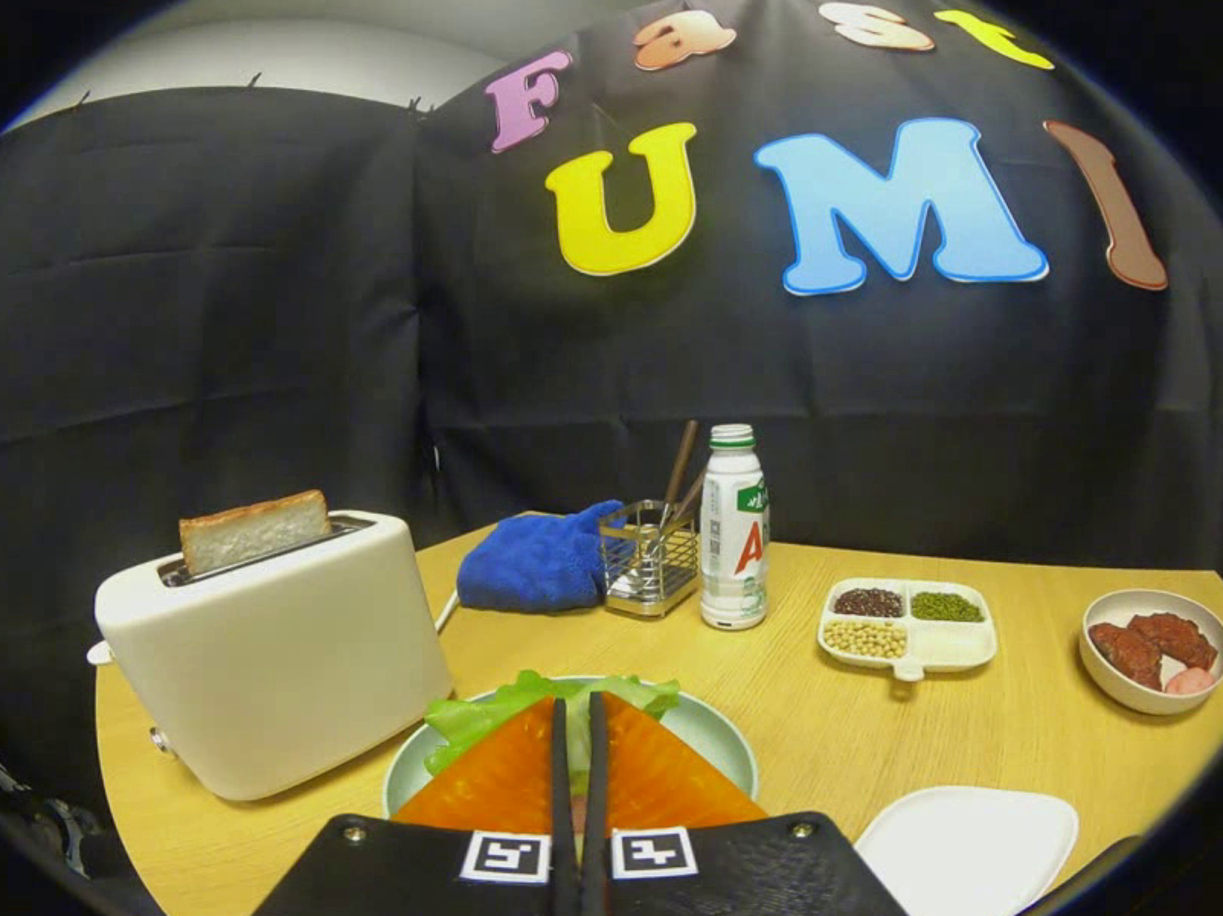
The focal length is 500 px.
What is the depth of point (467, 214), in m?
0.892
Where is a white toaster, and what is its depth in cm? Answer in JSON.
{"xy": [273, 650], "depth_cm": 23.4}
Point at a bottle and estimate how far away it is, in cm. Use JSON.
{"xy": [734, 517], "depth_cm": 41.3}
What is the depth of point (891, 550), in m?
0.570
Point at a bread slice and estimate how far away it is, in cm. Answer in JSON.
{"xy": [234, 535], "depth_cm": 27.2}
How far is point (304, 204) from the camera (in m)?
0.814
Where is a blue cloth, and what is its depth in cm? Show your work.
Location: (531, 570)
Opposite edges: (458, 573), (600, 553)
Size in the image = √((600 − 458)² + (573 − 553)²) = 143 px
Real size ≈ 16.0 cm
Depth = focal length × real size / size in the image = 500 × 16.0 / 143 = 55.9 cm
